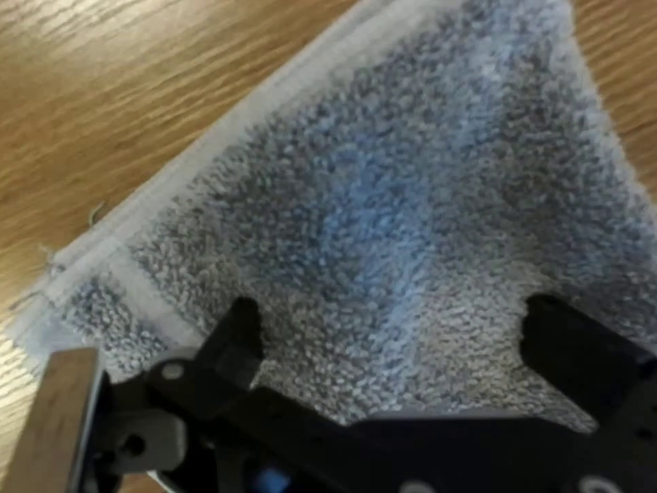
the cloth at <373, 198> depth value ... 0.14 m
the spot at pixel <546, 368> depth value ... 0.15 m
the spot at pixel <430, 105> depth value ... 0.13 m
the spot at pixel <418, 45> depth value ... 0.13 m
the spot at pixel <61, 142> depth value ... 0.14 m
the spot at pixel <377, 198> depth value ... 0.14 m
